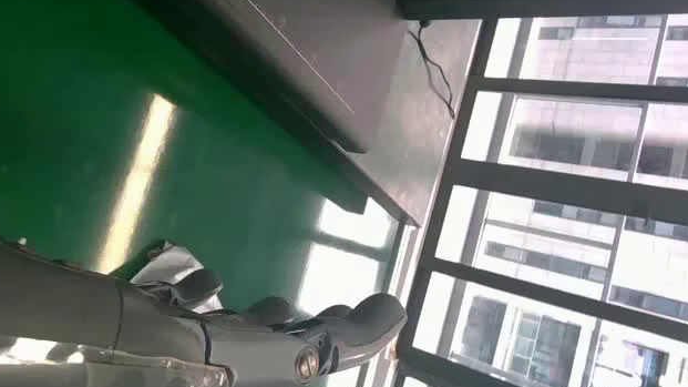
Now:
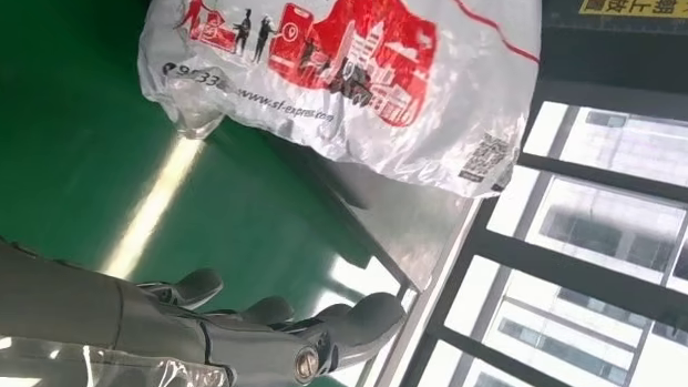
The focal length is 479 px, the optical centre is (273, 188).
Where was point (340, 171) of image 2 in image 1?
[337, 118]
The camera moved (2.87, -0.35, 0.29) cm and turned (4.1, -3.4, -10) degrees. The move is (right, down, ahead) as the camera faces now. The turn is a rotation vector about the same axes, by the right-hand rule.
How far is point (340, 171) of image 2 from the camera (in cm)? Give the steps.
Match in image 1: (337, 118)
Lens distortion: small
Without the rotation = (337, 118) rotated by (-4.1, 3.4, 10) degrees = (374, 167)
Parallax in x = 374 − 340 = 34 px
Pixels from centre = 374 − 273 = 101 px
Depth = (focal length × move right − pixels from centre × move ahead) / parallax = (479 × 2.87 − 101 × 0.29) / 34 = (1374.73 − 29.29) / 34 = 1345.44 / 34 = 39.6 cm
